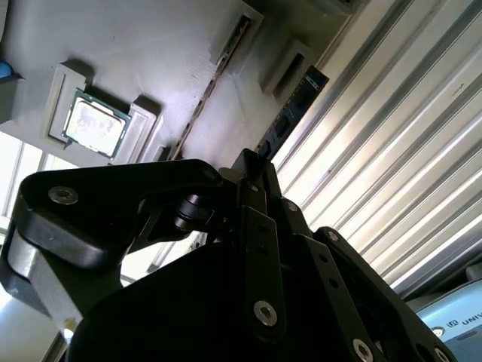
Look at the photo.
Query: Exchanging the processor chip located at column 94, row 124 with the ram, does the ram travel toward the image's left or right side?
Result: left
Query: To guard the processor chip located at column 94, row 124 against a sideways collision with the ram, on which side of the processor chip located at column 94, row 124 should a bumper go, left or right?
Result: right
